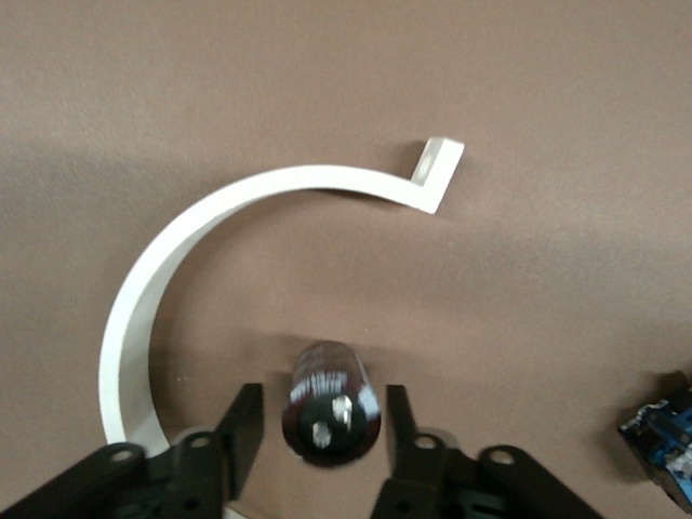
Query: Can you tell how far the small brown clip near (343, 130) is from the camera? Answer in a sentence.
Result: I can't tell, because I don't see any small brown clip.
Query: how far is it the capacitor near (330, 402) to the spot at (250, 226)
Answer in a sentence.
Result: Taking depth into account, the capacitor near (330, 402) and the spot at (250, 226) are 7.3cm apart.
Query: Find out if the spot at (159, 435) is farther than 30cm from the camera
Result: no
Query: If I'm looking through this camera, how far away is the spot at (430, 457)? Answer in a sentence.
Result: Measured from the camera, the spot at (430, 457) is 10.9cm away.
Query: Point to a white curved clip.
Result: (201, 218)
